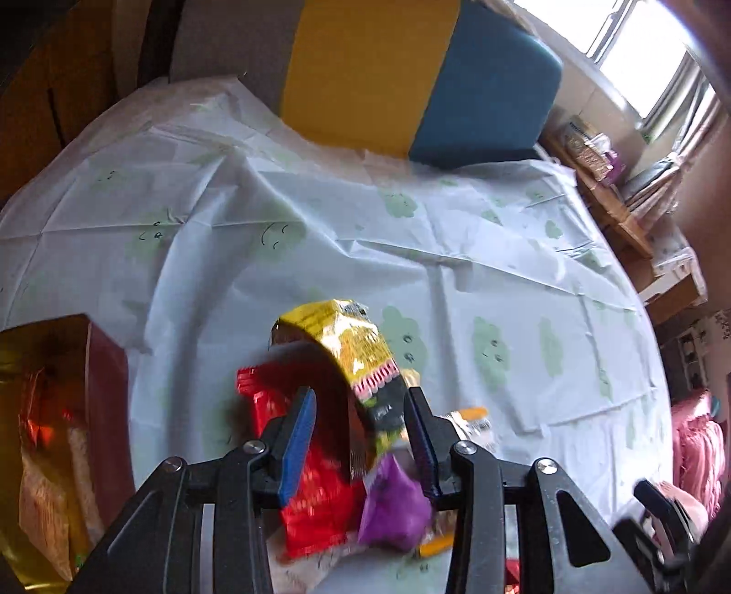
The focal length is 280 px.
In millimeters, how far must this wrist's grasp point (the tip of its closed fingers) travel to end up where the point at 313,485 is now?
61

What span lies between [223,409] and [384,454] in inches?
4.02

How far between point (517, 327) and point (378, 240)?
165mm

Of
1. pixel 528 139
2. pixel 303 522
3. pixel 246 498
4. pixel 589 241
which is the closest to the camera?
pixel 246 498

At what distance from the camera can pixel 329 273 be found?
0.213 m

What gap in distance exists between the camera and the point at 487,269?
271 mm

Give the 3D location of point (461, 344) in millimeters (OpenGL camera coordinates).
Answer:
(87, -21, -227)

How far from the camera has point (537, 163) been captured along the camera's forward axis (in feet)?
1.944

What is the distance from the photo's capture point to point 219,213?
0.217m

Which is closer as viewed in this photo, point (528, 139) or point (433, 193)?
point (433, 193)

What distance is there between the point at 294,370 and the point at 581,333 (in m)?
0.354

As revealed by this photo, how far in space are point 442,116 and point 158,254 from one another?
0.748 meters

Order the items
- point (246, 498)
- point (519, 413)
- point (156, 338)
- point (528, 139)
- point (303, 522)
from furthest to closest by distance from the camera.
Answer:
point (528, 139), point (519, 413), point (156, 338), point (303, 522), point (246, 498)

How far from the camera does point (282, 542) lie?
0.121 m

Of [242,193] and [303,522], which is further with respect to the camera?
[242,193]

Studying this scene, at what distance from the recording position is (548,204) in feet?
1.802

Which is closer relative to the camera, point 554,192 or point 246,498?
point 246,498

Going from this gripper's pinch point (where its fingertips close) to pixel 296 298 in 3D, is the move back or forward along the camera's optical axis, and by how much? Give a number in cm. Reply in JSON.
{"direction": "forward", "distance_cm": 7.0}

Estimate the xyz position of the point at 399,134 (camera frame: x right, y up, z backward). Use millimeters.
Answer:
(111, 507, -644)

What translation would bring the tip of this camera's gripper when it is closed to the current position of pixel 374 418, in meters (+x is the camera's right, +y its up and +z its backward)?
(0.008, -0.016, -0.006)

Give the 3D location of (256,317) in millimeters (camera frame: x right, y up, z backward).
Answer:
(-71, 1, -186)

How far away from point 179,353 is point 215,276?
6.4 cm

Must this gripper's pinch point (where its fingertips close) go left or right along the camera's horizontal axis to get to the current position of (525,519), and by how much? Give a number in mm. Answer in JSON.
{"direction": "right", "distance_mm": 45}

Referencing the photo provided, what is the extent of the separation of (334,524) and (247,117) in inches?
24.70

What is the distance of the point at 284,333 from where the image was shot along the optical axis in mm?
149

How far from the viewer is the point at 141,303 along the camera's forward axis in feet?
0.552

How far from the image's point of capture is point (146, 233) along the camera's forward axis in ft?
0.634
